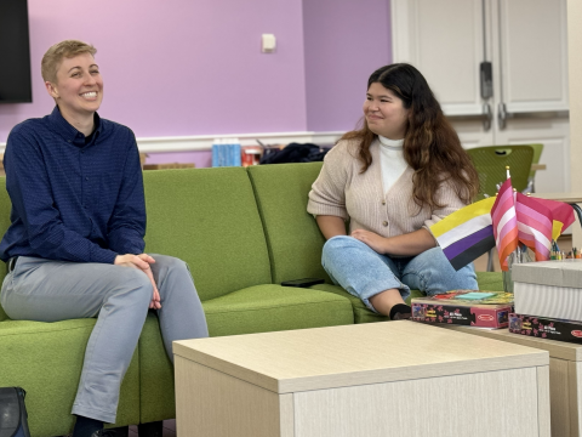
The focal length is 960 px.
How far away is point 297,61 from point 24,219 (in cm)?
404

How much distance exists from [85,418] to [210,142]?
3964 mm

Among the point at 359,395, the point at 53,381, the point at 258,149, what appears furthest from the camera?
the point at 258,149

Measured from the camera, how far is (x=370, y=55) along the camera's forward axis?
276 inches

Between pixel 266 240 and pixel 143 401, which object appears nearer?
pixel 143 401

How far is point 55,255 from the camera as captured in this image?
268 centimetres

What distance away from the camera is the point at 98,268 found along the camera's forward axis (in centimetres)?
260

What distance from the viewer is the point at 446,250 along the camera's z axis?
7.38ft

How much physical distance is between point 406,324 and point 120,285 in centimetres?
81

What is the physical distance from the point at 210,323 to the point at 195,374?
0.79m

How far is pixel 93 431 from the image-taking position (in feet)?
8.00

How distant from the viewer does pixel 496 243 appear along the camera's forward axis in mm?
2226

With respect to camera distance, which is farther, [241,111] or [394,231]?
[241,111]

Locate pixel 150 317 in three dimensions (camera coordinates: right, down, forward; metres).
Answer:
(-0.39, 0.27, 2.64)

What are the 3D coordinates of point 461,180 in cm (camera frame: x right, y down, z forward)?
(55, -12, 311)

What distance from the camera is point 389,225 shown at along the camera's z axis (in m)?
3.12

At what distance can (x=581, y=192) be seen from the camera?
158 inches

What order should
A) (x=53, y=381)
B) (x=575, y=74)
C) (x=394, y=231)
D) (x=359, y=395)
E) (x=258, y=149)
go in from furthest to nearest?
(x=258, y=149), (x=575, y=74), (x=394, y=231), (x=53, y=381), (x=359, y=395)

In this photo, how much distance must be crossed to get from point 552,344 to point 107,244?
59.4 inches

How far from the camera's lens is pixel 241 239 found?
3246 millimetres

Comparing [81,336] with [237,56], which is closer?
[81,336]

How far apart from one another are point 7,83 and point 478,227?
412cm

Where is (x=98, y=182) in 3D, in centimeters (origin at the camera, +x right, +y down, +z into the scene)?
(-57, -11, 282)
